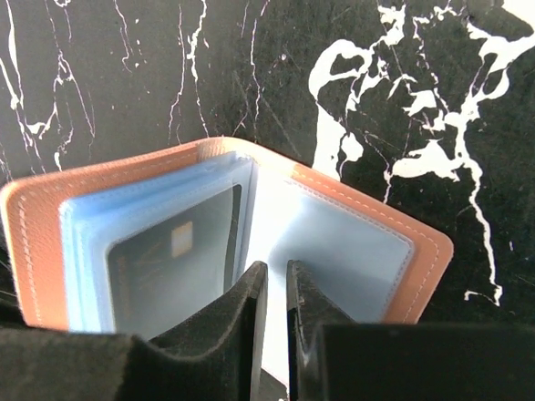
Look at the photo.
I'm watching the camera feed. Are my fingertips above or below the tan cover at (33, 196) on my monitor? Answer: The fingertips appear below the tan cover at (33, 196) in the shot.
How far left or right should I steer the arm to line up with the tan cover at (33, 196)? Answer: Should be 5.5 cm to the left.
